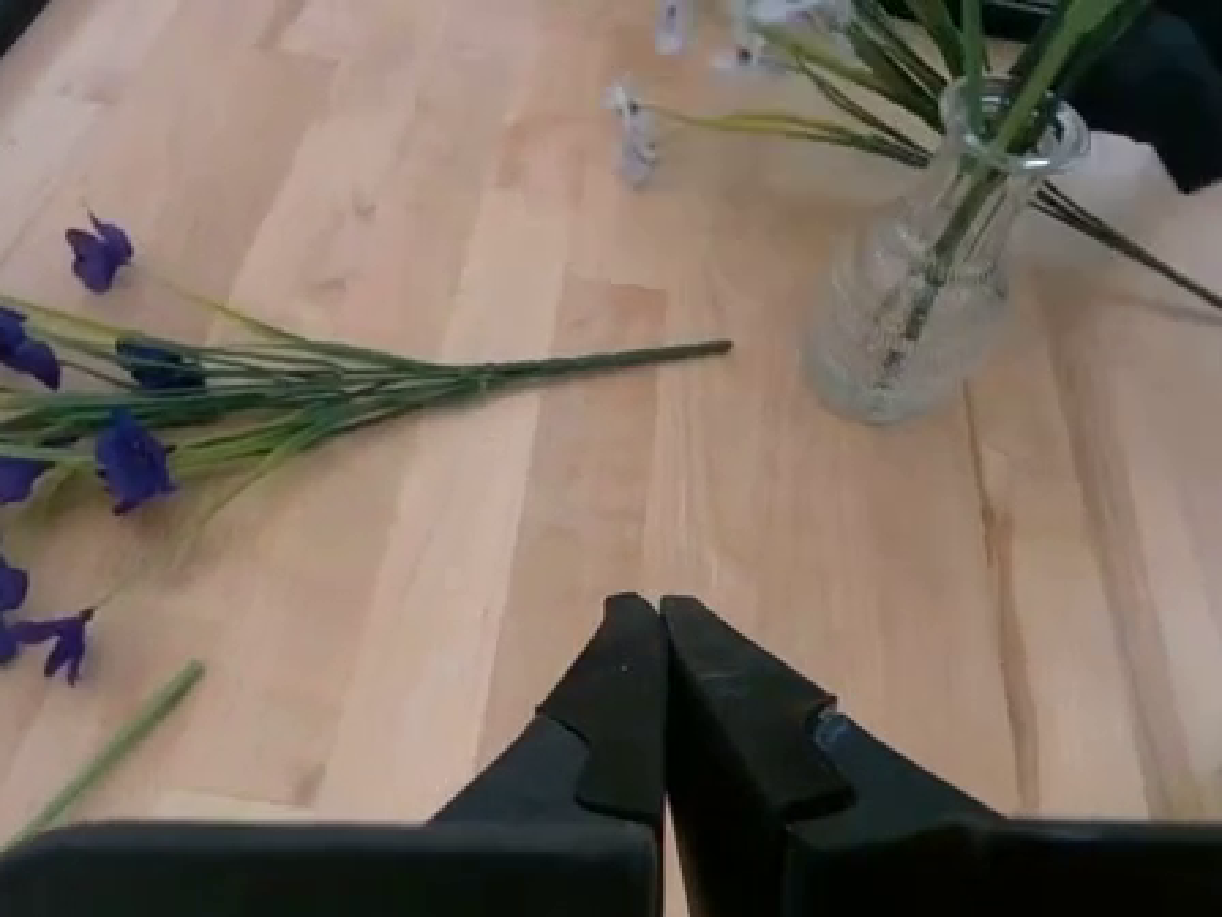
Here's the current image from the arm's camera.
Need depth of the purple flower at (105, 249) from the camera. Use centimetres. 36.1
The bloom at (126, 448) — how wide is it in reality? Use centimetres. 2.3
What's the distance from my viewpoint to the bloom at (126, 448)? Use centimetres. 29.9
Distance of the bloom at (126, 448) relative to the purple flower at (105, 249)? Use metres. 0.113
